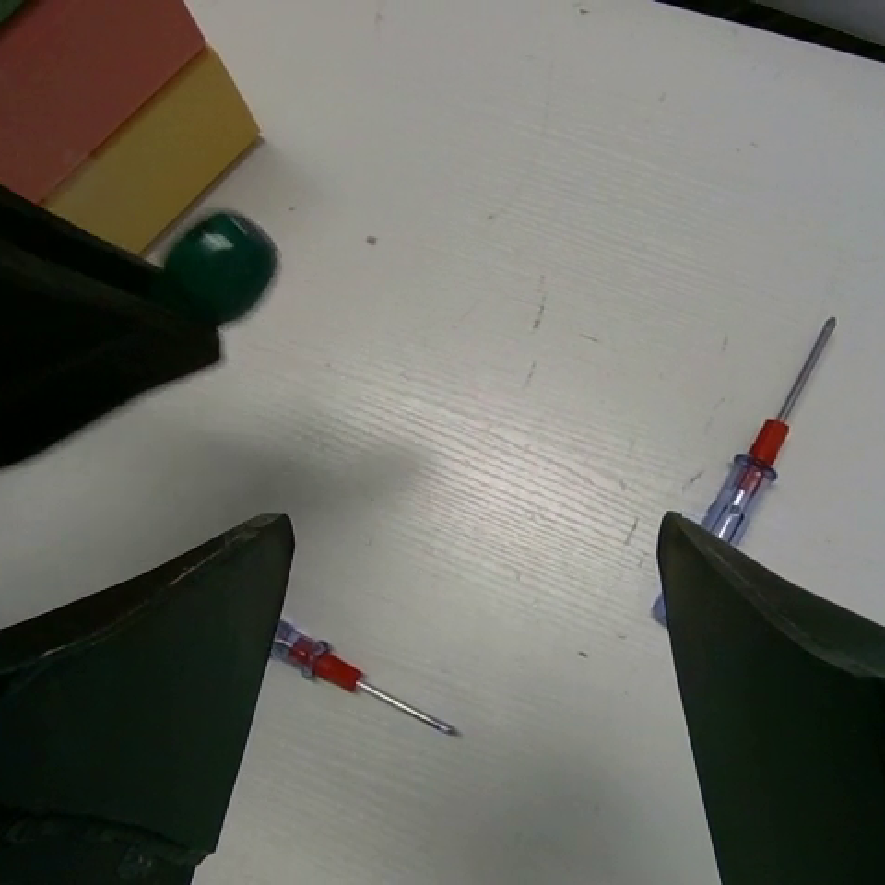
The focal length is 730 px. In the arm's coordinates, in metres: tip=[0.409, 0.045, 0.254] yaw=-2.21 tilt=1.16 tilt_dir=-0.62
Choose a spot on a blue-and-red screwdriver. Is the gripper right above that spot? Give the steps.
Blue-and-red screwdriver: at (727, 517)
Going straight down, the gripper lands at: (517, 607)
Gap right in the picture ≈ 0.108 m
Gap up in the picture ≈ 0.044 m
Picture right, in the arm's axes = (cos(yaw), sin(yaw)) = (cos(-2.21), sin(-2.21)) = (-0.597, -0.803)
Picture up, in the arm's axes = (-sin(yaw), cos(yaw)) = (0.803, -0.597)
Move = gap right × picture right + gap up × picture up = 0.108 × (-0.597, -0.803) + 0.044 × (0.803, -0.597) = (-0.029, -0.113) m
New position = tip + move = (0.409, 0.045) + (-0.029, -0.113) = (0.380, -0.068) m
Distance to move = √((-0.029)² + (-0.113)²) = 0.117 m
Lined up (within 0.02 m)? 0.117 ≥ 0.02, so no
